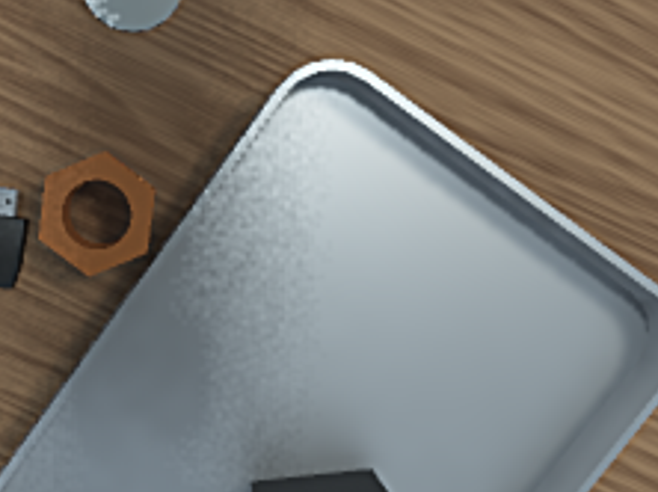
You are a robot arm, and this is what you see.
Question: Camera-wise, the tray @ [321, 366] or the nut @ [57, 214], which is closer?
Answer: The nut, it seems.

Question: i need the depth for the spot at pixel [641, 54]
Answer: Roughly 200 millimeters from the viewpoint.

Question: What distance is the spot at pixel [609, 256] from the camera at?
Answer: 187 millimeters, roughly.

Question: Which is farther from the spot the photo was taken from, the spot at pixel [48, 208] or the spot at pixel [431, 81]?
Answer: That's the spot at pixel [431, 81].

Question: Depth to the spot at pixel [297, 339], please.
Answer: Somewhere near 185 millimeters.

